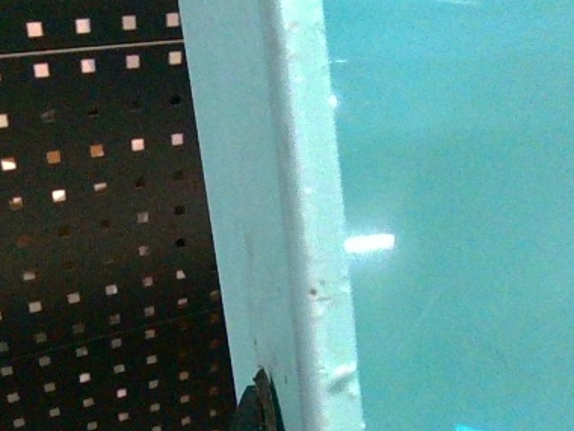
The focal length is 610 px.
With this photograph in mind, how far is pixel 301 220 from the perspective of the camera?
6.1cm

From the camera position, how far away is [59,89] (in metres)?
0.480

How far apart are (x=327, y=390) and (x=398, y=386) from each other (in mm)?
108

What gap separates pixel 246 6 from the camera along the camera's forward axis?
0.075m

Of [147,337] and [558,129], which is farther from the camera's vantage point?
[147,337]

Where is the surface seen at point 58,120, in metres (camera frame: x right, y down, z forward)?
(-0.185, -0.077, 0.488)

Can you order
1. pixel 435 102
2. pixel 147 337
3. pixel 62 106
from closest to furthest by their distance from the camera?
pixel 435 102 < pixel 62 106 < pixel 147 337

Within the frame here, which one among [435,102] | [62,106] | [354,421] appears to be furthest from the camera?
[62,106]

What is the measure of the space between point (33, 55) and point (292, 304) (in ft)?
1.501

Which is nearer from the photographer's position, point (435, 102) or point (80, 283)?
point (435, 102)

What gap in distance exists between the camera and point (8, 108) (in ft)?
1.525

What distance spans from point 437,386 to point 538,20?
4.07 inches

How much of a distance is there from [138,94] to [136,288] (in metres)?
0.193

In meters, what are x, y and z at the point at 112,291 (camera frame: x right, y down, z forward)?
(-0.169, 0.074, 0.579)

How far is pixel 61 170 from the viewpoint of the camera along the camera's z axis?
1.662 feet

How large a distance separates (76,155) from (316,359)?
48.6 centimetres

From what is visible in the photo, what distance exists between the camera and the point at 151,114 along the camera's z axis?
53.0 centimetres

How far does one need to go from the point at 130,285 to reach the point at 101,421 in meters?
0.172

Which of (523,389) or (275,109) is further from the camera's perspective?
(523,389)

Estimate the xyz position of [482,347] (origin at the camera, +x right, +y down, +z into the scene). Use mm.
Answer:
(53, 36, 172)

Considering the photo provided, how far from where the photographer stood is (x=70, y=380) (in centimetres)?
59.9

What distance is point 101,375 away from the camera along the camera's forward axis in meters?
0.616

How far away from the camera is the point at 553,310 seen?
7.11 inches
